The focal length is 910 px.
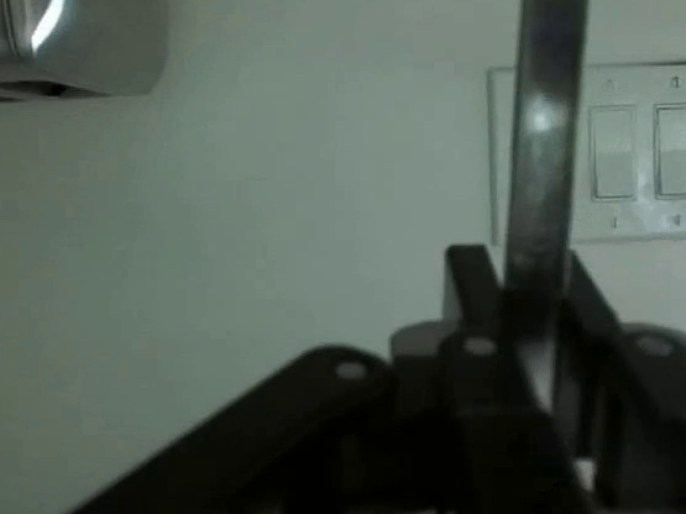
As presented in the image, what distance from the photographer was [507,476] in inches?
3.70

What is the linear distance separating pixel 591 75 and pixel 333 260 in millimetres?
216

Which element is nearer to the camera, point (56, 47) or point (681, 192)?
point (56, 47)

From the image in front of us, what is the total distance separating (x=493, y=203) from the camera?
0.63 meters

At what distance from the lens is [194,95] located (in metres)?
0.60

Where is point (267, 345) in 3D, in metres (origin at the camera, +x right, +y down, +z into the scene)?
(-0.052, 0.060, 0.627)

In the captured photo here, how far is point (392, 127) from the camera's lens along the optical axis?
2.010ft

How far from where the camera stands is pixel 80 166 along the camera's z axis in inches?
23.59

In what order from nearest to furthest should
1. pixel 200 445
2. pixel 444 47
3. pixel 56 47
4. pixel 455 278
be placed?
pixel 200 445, pixel 455 278, pixel 56 47, pixel 444 47

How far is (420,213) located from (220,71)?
6.55 inches

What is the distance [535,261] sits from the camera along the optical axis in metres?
0.14

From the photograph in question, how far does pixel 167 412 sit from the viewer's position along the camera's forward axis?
2.056 feet

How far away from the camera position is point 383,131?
2.010ft

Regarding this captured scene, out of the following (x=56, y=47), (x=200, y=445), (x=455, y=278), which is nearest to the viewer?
(x=200, y=445)

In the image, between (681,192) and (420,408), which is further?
(681,192)

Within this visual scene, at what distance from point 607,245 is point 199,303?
28.5cm

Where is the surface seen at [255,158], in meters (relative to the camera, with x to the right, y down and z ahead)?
(-0.059, -0.067, 0.608)

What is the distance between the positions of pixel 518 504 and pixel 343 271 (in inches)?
21.05

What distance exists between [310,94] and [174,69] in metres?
0.09

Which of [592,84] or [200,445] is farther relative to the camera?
[592,84]

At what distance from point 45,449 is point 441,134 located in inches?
13.52

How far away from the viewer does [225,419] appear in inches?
4.37

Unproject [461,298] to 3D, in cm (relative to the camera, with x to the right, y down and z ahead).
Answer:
(1.9, 0.7, 14.7)
